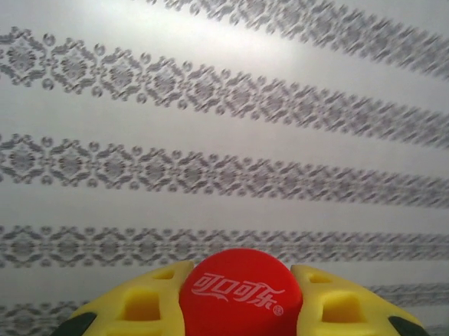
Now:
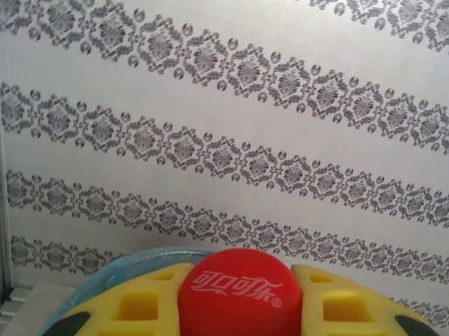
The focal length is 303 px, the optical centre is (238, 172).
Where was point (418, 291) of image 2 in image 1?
hidden
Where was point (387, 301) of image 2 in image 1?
on the gripper
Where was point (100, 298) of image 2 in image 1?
on the gripper
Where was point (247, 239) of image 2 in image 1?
hidden
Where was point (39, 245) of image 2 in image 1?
out of view
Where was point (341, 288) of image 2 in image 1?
on the gripper
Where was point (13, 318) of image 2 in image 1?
out of view
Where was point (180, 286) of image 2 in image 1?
on the gripper
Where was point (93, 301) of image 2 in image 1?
on the gripper
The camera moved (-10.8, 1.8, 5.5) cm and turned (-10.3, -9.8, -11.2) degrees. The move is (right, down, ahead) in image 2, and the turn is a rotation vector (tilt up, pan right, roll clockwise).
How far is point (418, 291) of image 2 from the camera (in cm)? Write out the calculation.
In image 1: hidden, so can't triangulate
Depth ≈ 65.1 cm
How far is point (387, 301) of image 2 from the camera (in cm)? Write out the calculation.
In image 1: it moves with the camera, so can't triangulate
Depth ≈ 7.0 cm
